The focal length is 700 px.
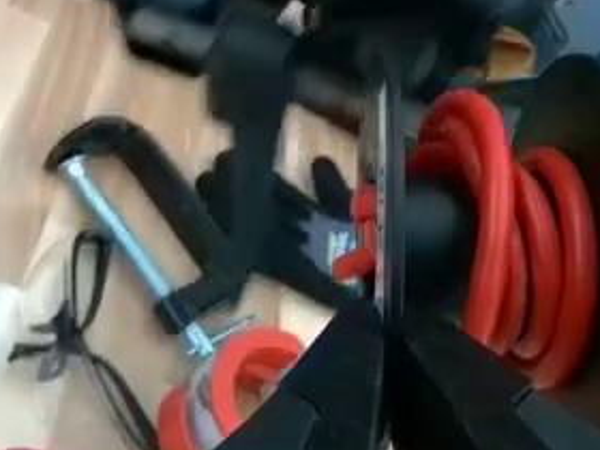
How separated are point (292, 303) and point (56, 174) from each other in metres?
0.181

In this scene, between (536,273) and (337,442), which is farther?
(536,273)

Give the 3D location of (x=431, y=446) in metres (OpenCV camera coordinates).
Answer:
(0.014, 0.024, 0.075)

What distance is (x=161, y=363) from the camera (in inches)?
16.02

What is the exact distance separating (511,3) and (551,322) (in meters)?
0.092

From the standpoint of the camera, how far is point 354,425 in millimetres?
66

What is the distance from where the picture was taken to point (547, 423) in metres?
0.065

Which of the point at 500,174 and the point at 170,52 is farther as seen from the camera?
the point at 170,52

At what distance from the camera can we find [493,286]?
11.3 centimetres

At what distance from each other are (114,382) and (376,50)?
252mm

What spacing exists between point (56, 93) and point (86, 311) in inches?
6.51

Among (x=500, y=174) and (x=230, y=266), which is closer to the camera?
(x=500, y=174)

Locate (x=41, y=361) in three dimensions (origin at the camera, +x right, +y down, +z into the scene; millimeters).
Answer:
(-136, 72, 366)

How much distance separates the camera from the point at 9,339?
36.3 centimetres

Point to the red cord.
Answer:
(502, 238)

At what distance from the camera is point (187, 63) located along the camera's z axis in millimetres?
241

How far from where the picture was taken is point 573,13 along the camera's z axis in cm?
134.8

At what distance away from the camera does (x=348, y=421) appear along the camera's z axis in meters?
0.067
